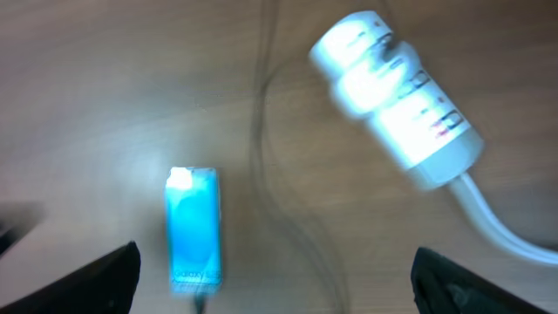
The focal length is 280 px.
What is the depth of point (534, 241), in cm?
28.4
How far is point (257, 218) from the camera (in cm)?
34.5
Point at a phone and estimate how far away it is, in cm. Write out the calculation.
Location: (193, 182)
Endpoints: (190, 167), (197, 293)
Apparent size = √((197 - 190)² + (293 - 167)²) = 126 px
True size ≈ 15.8 cm
Distance = focal length · true size / apparent size = 280 · 15.8 / 126 = 35.1 cm
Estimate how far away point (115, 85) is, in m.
0.406
